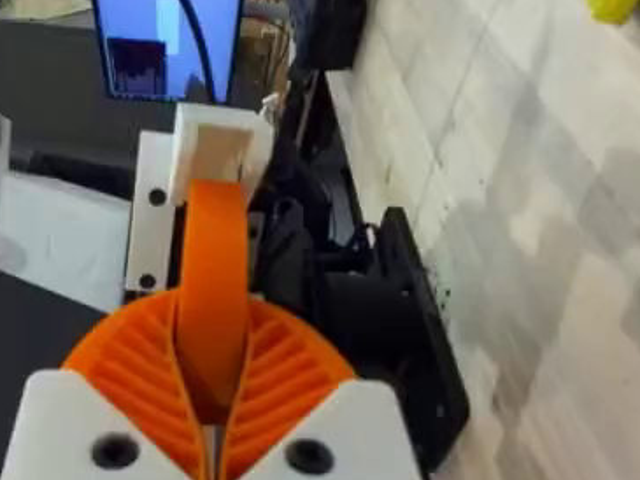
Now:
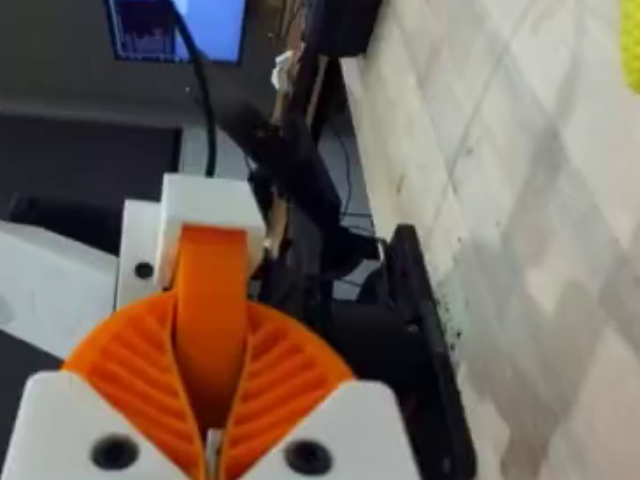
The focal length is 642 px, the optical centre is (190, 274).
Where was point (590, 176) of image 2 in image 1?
[564, 116]
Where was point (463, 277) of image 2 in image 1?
[450, 239]
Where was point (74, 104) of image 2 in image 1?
[64, 149]
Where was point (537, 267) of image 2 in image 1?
[520, 211]
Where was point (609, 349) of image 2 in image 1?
[588, 263]
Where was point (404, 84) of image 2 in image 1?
[389, 85]
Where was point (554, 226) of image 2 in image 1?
[534, 170]
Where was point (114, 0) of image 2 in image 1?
[109, 42]
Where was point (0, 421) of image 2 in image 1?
out of view
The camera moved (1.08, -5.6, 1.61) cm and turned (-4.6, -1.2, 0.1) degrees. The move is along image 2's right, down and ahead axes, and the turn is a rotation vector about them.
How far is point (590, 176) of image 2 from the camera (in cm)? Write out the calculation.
In image 1: (564, 116)
Lens distortion: small
Without the rotation = (564, 116) rotated by (4.6, 1.2, -0.1) degrees = (591, 57)
Parallax in y = 57 - 176 = -119 px
Pixels from centre = 57 - 274 = -217 px
Depth = (focal length × move down - pixels from centre × move ahead) / parallax = (642 × (-5.6) - (-217) × 1.61) / (-119) = (-3595.2 - (-349.37)) / (-119) = -3245.83 / (-119) = 27.3 cm
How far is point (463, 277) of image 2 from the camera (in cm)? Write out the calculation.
In image 1: (450, 239)
Lens distortion: small
Without the rotation = (450, 239) rotated by (4.6, 1.2, -0.1) degrees = (468, 186)
Parallax in y = 186 - 277 = -91 px
Pixels from centre = 186 - 274 = -88 px
Depth = (focal length × move down - pixels from centre × move ahead) / parallax = (642 × (-5.6) - (-88) × 1.61) / (-91) = (-3595.2 - (-141.68)) / (-91) = -3453.52 / (-91) = 38.0 cm
